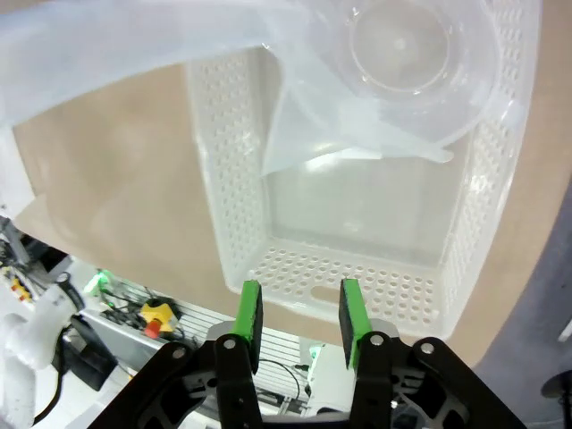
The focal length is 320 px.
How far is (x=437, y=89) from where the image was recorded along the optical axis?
0.717ft

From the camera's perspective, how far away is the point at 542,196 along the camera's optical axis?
224mm

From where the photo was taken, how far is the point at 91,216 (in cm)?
49.4

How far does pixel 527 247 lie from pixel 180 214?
0.401 meters

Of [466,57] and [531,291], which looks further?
[531,291]

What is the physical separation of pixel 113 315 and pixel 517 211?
1169 millimetres

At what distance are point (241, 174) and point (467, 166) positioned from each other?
196 mm

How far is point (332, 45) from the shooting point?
0.753 feet

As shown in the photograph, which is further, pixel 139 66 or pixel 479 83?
pixel 139 66

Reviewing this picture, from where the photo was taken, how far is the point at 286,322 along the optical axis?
1.443 feet

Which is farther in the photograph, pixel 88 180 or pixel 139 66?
pixel 88 180

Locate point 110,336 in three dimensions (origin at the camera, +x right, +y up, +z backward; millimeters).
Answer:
(-677, -449, -1052)

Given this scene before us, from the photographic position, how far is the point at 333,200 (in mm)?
309

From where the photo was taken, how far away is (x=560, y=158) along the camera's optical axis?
0.201 metres

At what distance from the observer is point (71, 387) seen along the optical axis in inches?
89.17

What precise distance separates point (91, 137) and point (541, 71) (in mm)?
513

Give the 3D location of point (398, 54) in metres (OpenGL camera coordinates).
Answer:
(0.083, 0.125, -0.215)

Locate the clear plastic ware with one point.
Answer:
(402, 80)
